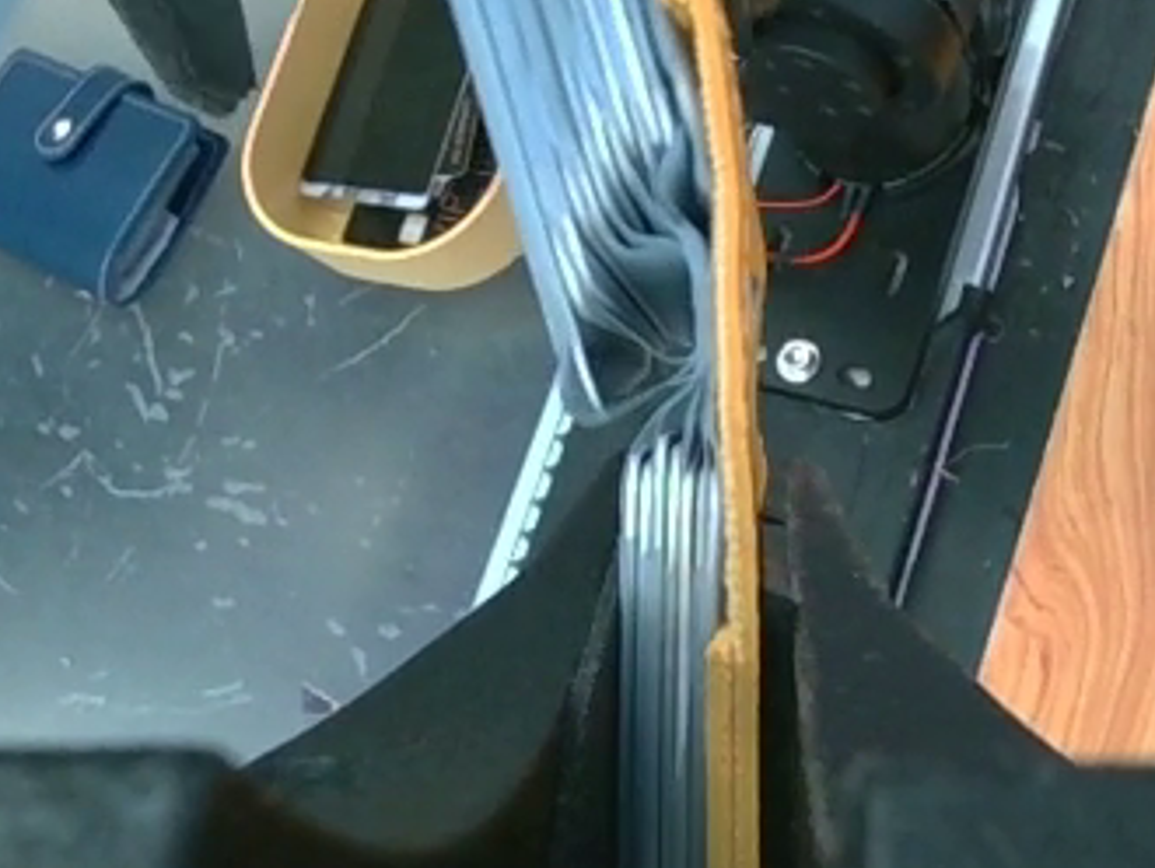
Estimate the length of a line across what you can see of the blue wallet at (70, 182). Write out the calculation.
True size ≈ 7.9 cm
Endpoints: (28, 263), (127, 73)
Size in pixels = sqrt((127 - 28)^2 + (263 - 73)^2) = 214 px
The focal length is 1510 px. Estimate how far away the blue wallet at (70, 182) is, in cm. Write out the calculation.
Distance from the camera = focal length * true size / size in pixels = 1510 * 7.9 / 214 = 55.7 cm
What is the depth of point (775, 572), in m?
0.108
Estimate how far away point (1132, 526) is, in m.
0.438
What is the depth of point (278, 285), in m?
0.542
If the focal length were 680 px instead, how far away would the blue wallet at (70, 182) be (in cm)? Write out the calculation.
Distance from the camera = focal length * true size / size in pixels = 680 * 7.9 / 214 = 25.1 cm
